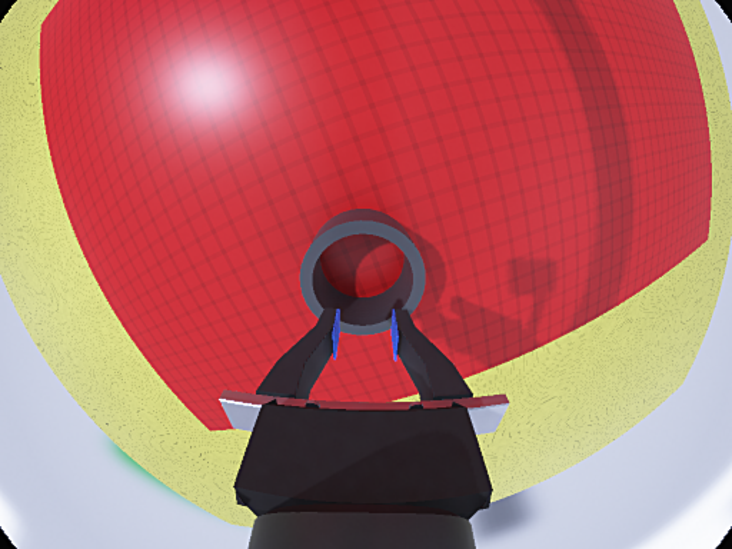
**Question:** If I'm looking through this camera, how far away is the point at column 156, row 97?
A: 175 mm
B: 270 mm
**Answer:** A: 175 mm

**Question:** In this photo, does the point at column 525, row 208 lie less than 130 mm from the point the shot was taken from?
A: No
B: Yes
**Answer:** A: No

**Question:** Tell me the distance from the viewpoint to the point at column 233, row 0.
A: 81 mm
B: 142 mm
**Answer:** B: 142 mm

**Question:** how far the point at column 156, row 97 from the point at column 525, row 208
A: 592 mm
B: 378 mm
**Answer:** B: 378 mm

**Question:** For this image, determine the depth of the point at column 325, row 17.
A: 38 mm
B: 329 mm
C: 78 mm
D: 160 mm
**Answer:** D: 160 mm

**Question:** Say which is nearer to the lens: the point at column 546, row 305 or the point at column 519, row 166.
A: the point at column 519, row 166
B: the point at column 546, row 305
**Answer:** A: the point at column 519, row 166

